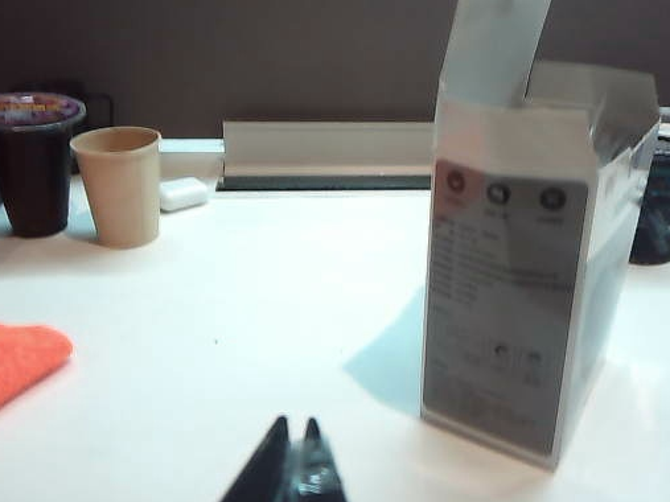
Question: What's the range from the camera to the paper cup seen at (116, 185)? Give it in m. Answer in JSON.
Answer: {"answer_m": 0.507}

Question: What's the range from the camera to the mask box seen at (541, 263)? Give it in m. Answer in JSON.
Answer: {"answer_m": 0.280}

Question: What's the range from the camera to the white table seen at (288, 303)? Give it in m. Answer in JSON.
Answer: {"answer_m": 0.461}

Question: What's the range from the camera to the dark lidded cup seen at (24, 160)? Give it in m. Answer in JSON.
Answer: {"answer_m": 0.505}

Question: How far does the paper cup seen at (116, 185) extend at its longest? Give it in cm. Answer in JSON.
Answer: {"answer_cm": 11.1}

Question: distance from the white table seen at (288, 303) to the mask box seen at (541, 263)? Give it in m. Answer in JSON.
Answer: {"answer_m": 0.232}

